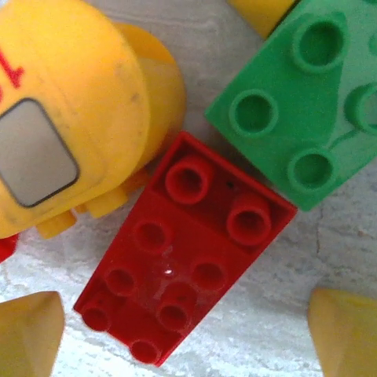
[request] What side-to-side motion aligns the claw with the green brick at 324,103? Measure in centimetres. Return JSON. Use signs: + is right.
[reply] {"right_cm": 2.6}
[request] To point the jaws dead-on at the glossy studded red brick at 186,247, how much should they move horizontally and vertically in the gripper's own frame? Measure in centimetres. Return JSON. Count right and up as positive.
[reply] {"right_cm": 0.0, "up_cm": 2.7}
